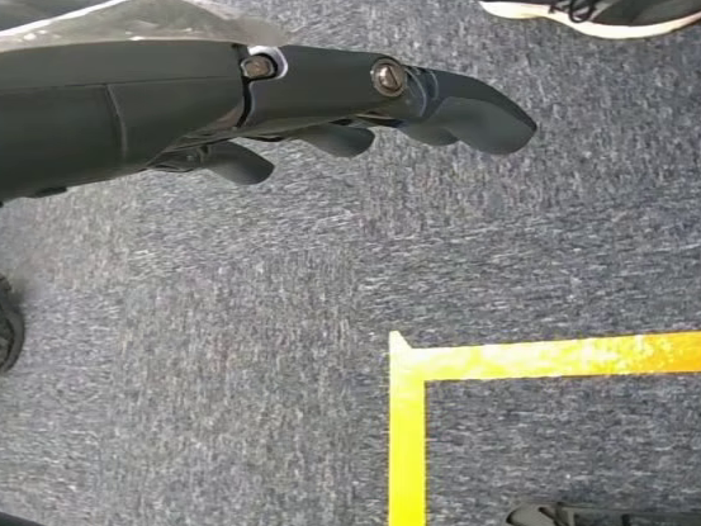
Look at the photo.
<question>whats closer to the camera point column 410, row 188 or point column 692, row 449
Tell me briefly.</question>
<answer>Looks like point column 692, row 449.</answer>
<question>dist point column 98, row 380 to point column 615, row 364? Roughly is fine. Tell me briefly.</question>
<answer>Close to 71 centimeters.</answer>
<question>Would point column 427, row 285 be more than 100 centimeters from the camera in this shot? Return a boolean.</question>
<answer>false</answer>
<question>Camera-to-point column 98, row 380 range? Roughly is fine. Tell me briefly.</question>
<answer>Close to 82 centimeters.</answer>
